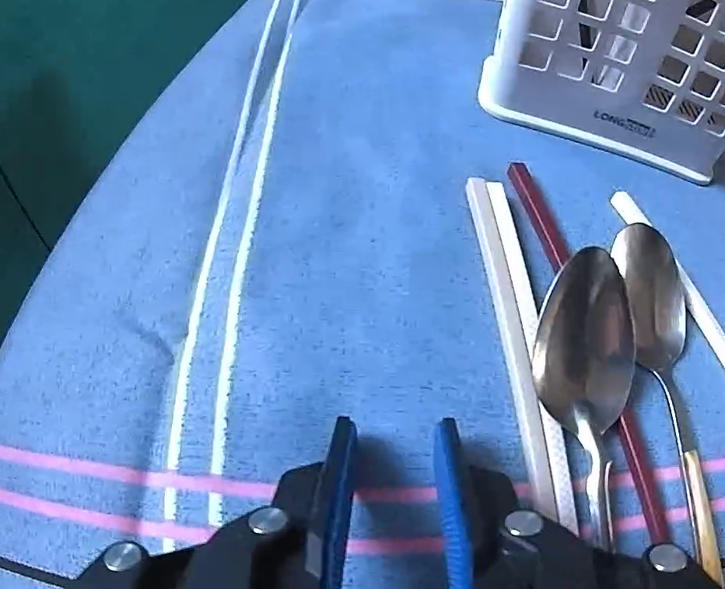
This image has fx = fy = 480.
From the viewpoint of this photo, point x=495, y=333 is 0.15 metres away.
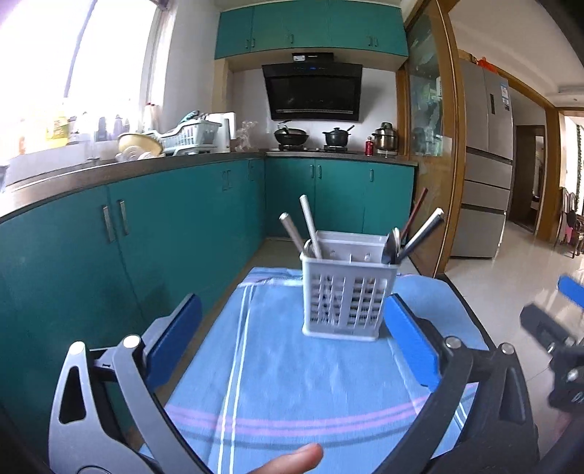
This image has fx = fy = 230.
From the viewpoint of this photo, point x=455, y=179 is 1.07 metres away.
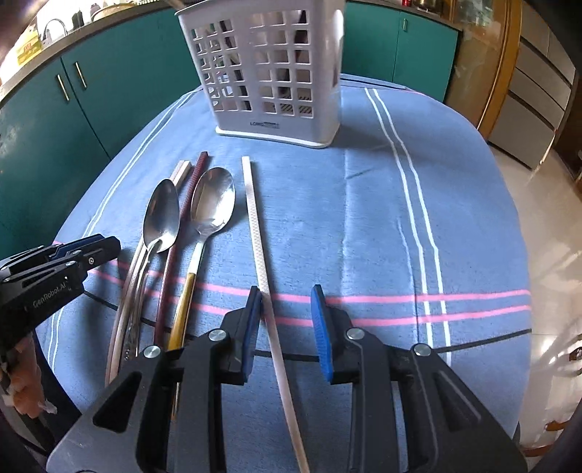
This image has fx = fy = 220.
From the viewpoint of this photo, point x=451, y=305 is 0.12 metres away.
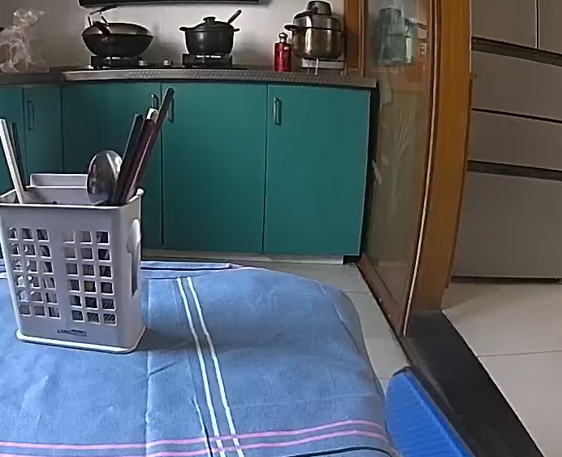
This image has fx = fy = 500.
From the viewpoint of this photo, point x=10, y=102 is 1.43 metres away.
